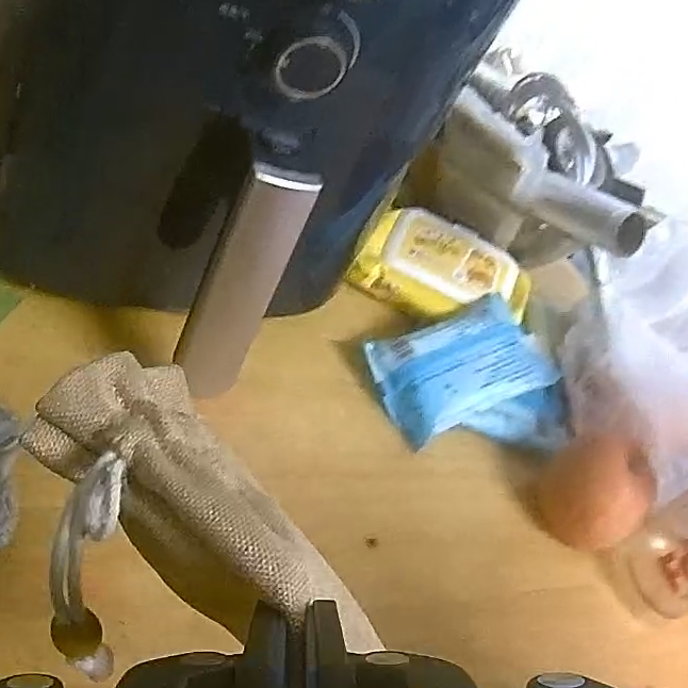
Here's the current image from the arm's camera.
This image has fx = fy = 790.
Find the distance between the blue packet seen at (x=473, y=361) and the beige burlap drawstring pouch seen at (x=118, y=428). Reply in plain English. Answer: In the real scene, the blue packet seen at (x=473, y=361) and the beige burlap drawstring pouch seen at (x=118, y=428) are separated by 14.7 inches, point to point.
I want to know how far the beige burlap drawstring pouch is from the camera. Reply in plain English. Answer: The depth at the beige burlap drawstring pouch is 5.7 inches.
How wide does the blue packet seen at (x=473, y=361) measure? Reply in plain English. Answer: The true width of the blue packet seen at (x=473, y=361) is 2.5 inches.
